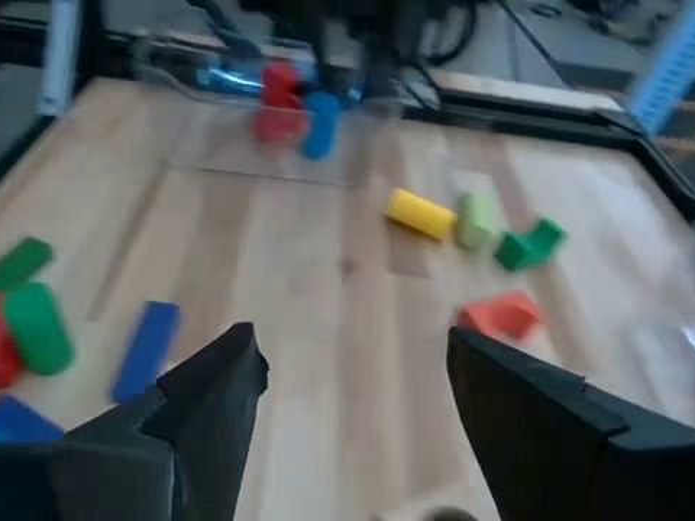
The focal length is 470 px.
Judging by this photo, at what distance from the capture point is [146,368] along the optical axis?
29.8cm

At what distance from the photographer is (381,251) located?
0.440 metres

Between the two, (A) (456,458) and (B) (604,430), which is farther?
(A) (456,458)

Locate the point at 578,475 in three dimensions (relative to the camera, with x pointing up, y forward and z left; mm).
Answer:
(-29, 65, -31)

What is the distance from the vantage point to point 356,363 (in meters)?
0.348

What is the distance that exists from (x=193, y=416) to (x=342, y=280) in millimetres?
343

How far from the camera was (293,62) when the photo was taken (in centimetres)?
51.8

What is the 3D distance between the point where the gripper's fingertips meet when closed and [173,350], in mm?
254

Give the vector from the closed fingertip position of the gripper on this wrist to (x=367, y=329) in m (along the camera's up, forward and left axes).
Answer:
(-0.035, 0.262, -0.011)

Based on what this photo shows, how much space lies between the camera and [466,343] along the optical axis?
0.318ft

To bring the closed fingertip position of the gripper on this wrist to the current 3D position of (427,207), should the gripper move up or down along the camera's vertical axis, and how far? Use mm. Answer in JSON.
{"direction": "up", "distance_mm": 69}

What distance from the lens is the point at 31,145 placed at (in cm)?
45.9

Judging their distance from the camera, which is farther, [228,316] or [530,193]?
[530,193]

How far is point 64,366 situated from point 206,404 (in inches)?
11.39

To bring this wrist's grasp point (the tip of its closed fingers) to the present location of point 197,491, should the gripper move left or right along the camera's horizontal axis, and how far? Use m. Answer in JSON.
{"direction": "left", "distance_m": 0.024}

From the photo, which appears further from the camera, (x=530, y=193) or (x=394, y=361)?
(x=530, y=193)

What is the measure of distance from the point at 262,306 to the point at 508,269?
234 millimetres

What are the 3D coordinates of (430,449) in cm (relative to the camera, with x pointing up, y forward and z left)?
(-12.3, 31.1, -5.4)

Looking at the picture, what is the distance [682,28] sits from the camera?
1.637 meters

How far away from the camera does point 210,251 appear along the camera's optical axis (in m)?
0.401

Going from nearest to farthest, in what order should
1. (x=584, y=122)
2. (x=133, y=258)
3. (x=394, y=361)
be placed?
(x=394, y=361)
(x=133, y=258)
(x=584, y=122)

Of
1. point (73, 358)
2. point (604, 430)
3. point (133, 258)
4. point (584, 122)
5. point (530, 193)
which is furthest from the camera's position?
point (584, 122)

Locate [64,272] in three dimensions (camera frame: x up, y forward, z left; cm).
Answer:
(-1.0, 35.6, 22.3)

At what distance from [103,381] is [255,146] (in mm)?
310

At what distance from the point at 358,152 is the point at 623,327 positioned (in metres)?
0.317

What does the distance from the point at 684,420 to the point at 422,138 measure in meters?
0.394

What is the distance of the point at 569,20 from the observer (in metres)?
3.994
